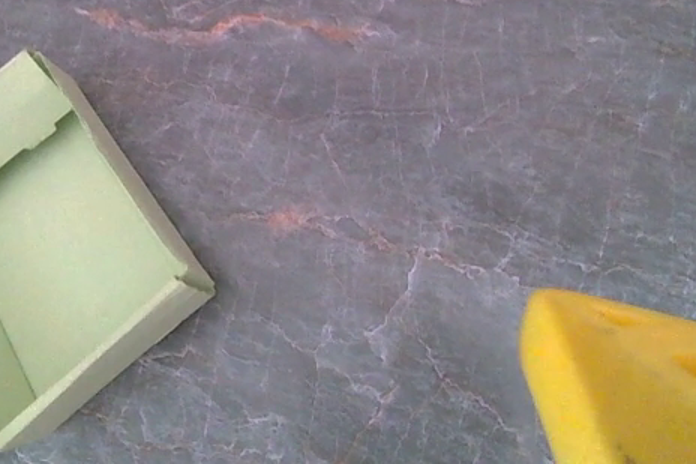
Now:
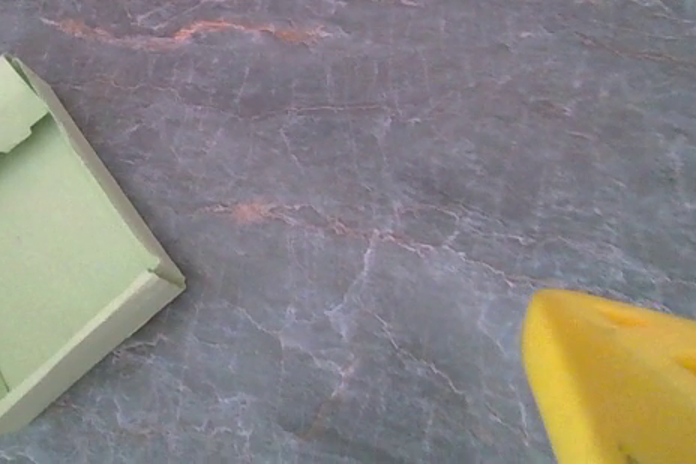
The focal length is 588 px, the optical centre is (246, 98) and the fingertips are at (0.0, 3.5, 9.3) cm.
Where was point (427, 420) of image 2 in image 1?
[473, 457]
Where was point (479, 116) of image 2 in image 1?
[539, 128]
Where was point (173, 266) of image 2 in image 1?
[203, 274]
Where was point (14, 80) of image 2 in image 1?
[37, 75]
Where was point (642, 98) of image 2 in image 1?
out of view
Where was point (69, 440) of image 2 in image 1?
[93, 450]
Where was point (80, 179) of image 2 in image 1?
[105, 179]
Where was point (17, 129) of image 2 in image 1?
[41, 126]
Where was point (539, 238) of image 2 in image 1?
[604, 265]
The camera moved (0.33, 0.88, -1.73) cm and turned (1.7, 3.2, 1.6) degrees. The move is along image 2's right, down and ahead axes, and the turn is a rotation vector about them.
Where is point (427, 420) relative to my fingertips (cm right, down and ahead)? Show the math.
In image 1: (473, 457)
Lens distortion: small
With the camera's turn undone = (473, 457) rotated by (-1.7, -3.2, -1.6) degrees = (450, 468)
Parallax in y = 468 - 420 = 48 px
Pixels from centre = 468 - 98 = 370 px
Depth = (focal length × move down - pixels from centre × move ahead) / parallax = (588 × 0.88 - 370 × (-1.73)) / 48 = (517.44 - (-640.1)) / 48 = 1157.54 / 48 = 24.1 cm
Right of the camera ≈ 7.6 cm
Down from the camera ≈ 13.3 cm
Offset = (right, down, depth) - fingertips = (7.6, 13.3, 24.1) - (0.0, 3.5, 9.3) = (7.6, 9.8, 14.8) cm
Would the fingertips close on that exact spot? no
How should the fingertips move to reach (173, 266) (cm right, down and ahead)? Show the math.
In image 1: (203, 274)
Lens distortion: small
With the camera's turn undone = (203, 274) rotated by (-1.7, -3.2, -1.6) degrees = (175, 296)
Parallax in y = 296 - 266 = 30 px
Pixels from centre = 296 - 98 = 198 px
Depth = (focal length × move down - pixels from centre × move ahead) / parallax = (588 × 0.88 - 198 × (-1.73)) / 30 = (517.44 - (-342.54)) / 30 = 859.98 / 30 = 28.7 cm
Right of the camera = (x - centre x) × depth / focal length = (173 - 246) × 28.7 / 588 = -3.6 cm
Down from the camera = (y - centre y) × depth / focal length = (266 - 98) × 28.7 / 588 = 8.2 cm
Offset = (right, down, depth) - fingertips = (-3.6, 8.2, 28.7) - (0.0, 3.5, 9.3) = (-3.6, 4.7, 19.4) cm
Would the fingertips close on that exact spot? no
